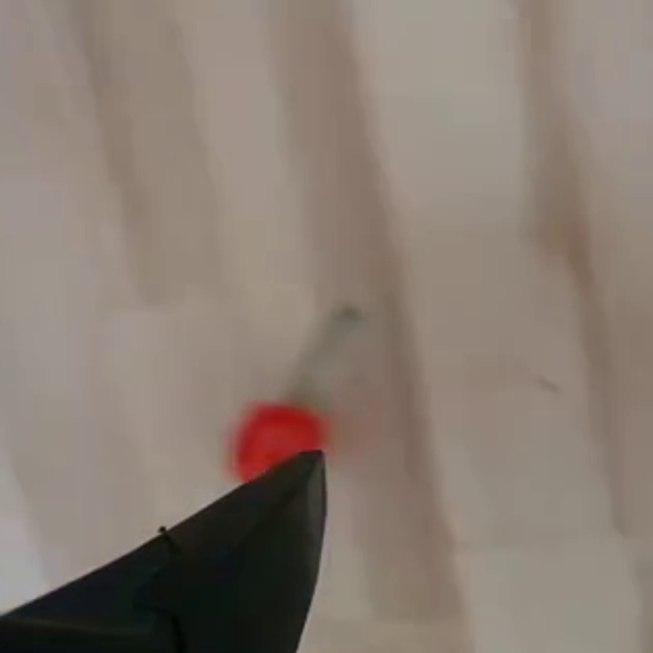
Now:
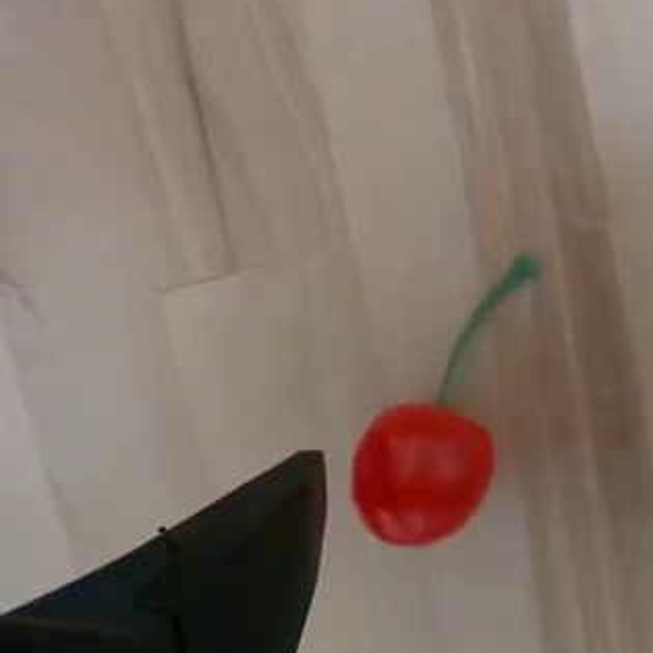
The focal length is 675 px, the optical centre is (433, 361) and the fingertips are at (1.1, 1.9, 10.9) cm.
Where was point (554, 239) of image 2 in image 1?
[373, 298]
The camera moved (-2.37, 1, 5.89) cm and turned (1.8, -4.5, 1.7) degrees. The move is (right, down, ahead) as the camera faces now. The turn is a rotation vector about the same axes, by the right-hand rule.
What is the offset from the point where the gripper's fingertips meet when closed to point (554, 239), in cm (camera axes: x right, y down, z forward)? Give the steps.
Same point in image 1: (373, 298)
Lens distortion: small
Without the rotation = (373, 298) rotated by (-1.8, 4.5, -1.7) degrees = (425, 321)
Shift in x = 425 - 554 = -129 px
Pixels from centre = 425 - 433 = -8 px
Depth = (focal length * move right - pixels from centre * move ahead) / shift = (675 * (-2.37) - (-8) * 5.89) / (-129) = (-1599.75 - (-47.12)) / (-129) = -1552.63 / (-129) = 12.0 cm
Right of the camera = (x - centre x) * depth / focal length = (554 - 433) * 12.0 / 675 = 2.2 cm
Down from the camera = (y - centre y) * depth / focal length = (239 - 361) * 12.0 / 675 = -2.2 cm
Offset = (right, down, depth) - fingertips = (2.2, -2.2, 12.0) - (1.1, 1.9, 10.9) = (1.1, -4.1, 1.1) cm
Between the fingers? no
